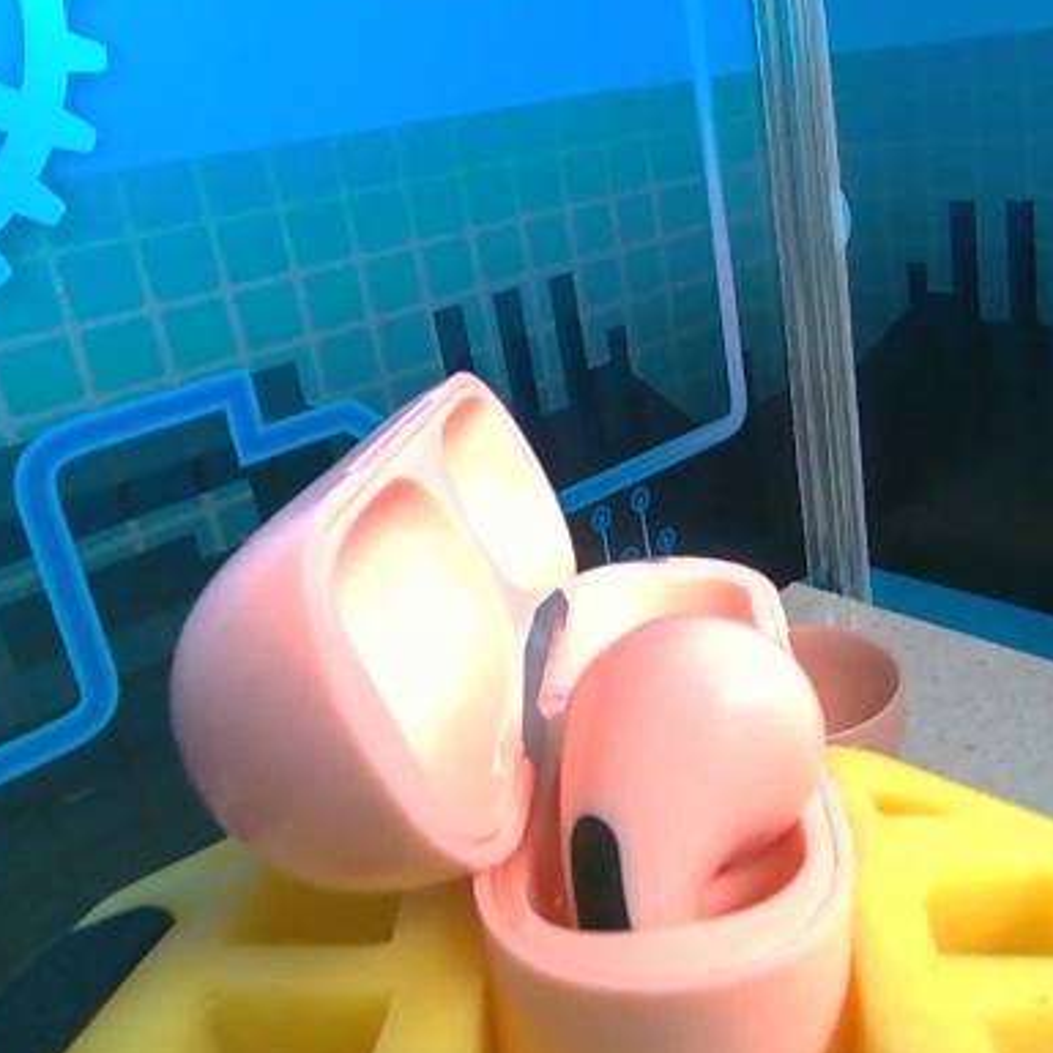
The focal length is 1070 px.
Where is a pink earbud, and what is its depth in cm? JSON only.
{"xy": [693, 728], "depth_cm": 6.2}
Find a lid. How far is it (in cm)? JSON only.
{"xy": [430, 583], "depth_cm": 7.0}
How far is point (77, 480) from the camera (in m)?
0.498
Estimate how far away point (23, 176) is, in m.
0.468
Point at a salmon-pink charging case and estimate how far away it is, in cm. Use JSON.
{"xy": [351, 701], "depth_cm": 5.1}
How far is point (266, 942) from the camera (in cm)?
6.5
